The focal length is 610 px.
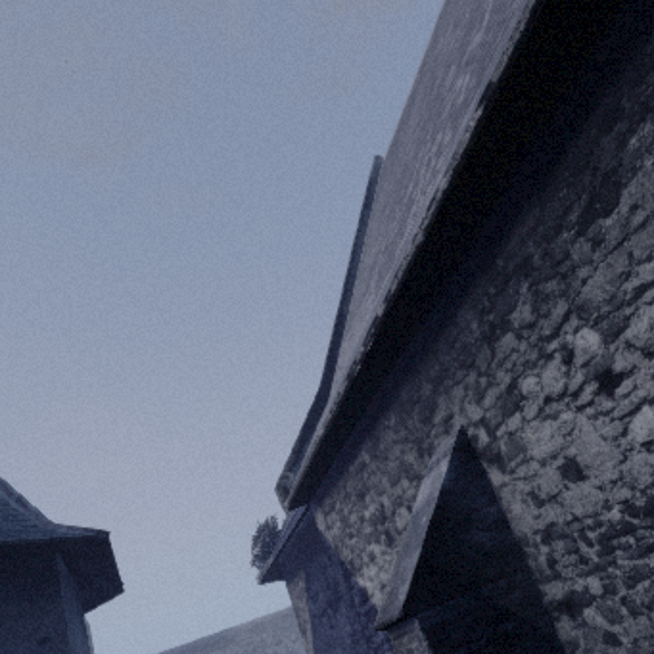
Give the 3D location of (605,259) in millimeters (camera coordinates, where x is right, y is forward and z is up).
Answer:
(1534, 3261, 358)

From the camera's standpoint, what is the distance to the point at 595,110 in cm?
320

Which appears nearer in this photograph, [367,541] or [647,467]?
[647,467]

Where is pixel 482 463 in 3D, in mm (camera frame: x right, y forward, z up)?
(1240, 4646, -1074)

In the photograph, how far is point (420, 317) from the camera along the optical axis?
17.1ft

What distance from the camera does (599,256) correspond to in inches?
130

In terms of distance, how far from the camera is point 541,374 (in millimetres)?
3865

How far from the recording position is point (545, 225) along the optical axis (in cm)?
366

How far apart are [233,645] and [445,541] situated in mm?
35543

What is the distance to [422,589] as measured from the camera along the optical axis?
4021 mm

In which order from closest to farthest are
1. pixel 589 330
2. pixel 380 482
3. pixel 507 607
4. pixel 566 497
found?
pixel 589 330, pixel 566 497, pixel 507 607, pixel 380 482

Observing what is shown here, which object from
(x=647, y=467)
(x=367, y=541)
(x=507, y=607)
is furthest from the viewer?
(x=367, y=541)

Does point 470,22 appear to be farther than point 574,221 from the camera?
Yes

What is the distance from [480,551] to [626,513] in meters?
1.23

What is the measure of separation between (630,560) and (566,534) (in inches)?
20.3

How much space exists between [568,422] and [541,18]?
2244 millimetres

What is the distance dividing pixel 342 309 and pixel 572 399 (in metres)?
7.61

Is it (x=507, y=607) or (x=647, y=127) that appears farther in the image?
(x=507, y=607)

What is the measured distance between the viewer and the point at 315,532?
444 inches

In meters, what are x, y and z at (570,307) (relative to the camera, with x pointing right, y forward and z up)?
(1.47, 3.55, 0.11)

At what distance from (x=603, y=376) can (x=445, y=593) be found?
6.05ft

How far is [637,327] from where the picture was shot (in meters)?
3.11

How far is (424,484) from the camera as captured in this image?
5.08 meters
